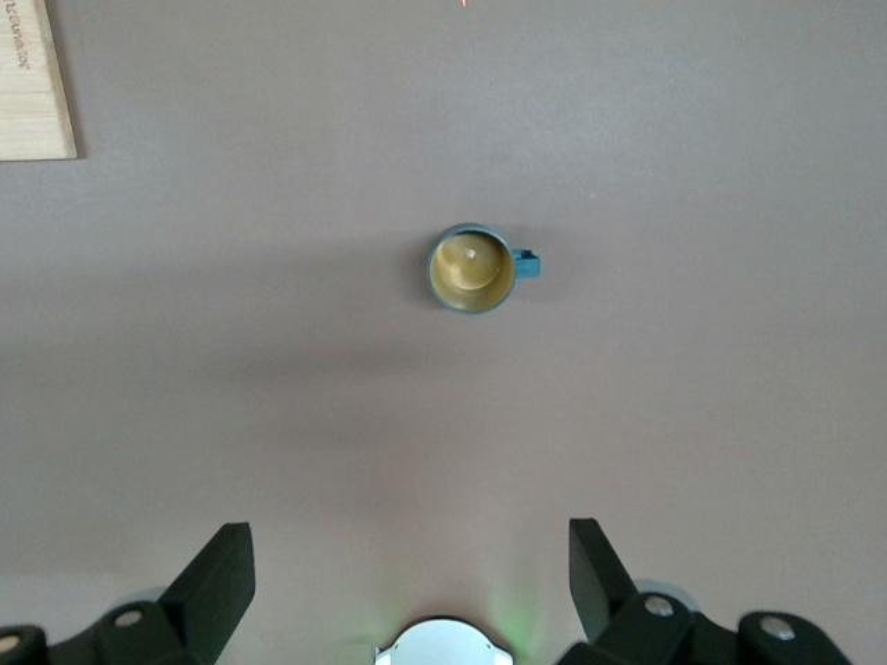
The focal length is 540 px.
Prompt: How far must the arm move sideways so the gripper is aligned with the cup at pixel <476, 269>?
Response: Right by 1.8 in

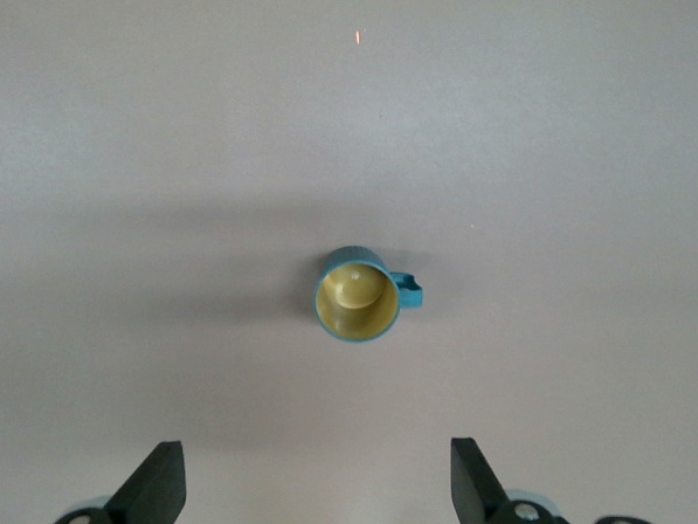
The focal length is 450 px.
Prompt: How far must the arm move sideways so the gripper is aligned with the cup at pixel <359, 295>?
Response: Right by 1.1 in

